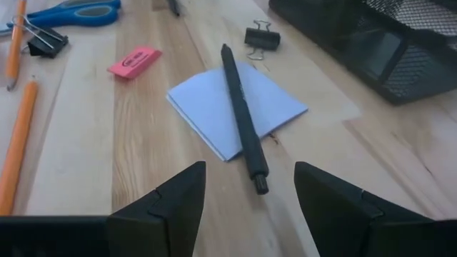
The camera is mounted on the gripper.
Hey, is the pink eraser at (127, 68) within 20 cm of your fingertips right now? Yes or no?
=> yes
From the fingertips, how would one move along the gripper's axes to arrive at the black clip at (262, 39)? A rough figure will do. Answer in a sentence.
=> In the end effector's own frame, reaching the black clip at (262, 39) takes a move of 2 cm to the right, 6 cm up and 14 cm forward.
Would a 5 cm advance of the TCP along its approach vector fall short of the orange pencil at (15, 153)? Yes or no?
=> no
